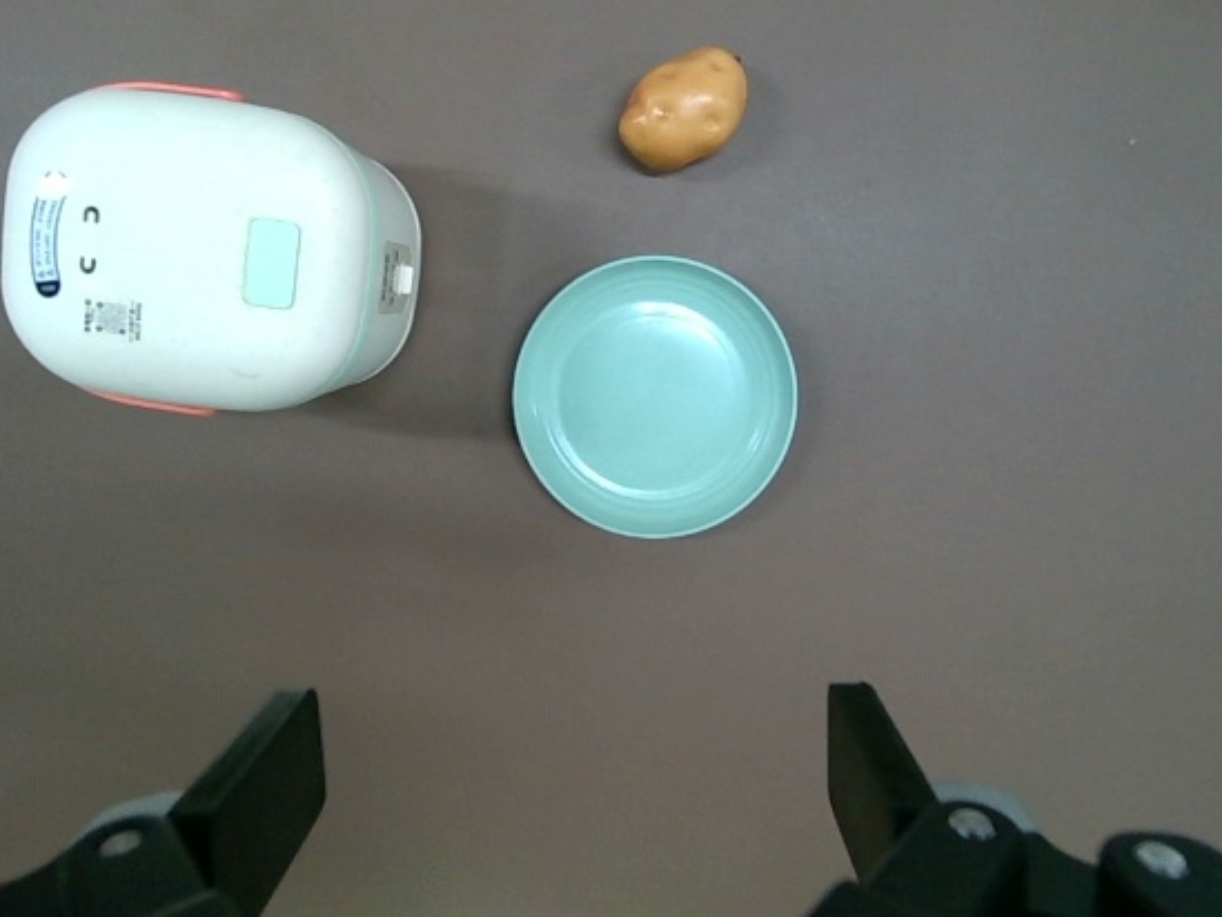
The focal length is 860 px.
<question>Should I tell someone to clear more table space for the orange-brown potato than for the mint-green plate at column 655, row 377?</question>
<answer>No.</answer>
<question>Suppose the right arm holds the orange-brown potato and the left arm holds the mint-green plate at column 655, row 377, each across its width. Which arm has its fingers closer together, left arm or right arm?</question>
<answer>Right arm.</answer>
